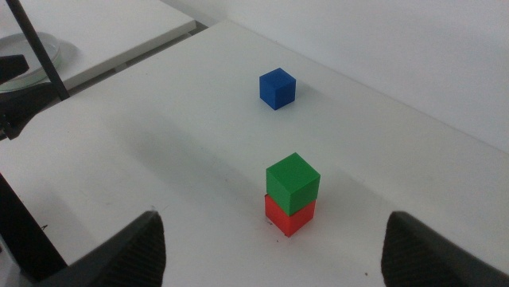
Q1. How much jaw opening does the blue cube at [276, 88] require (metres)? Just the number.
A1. 0.077

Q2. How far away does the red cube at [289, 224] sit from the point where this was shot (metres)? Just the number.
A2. 0.479

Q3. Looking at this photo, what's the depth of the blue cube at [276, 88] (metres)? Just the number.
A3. 0.656

